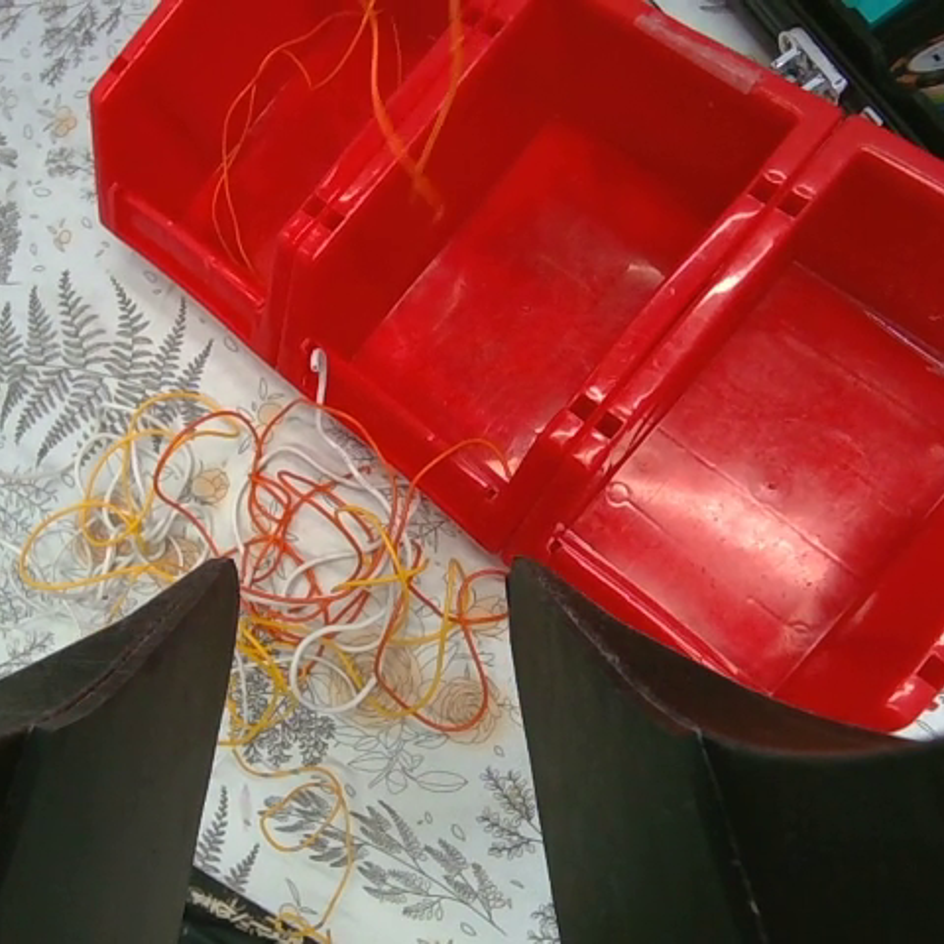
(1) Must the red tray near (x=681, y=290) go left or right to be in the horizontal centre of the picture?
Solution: Left
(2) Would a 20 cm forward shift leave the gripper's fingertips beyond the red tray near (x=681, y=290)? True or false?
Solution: True
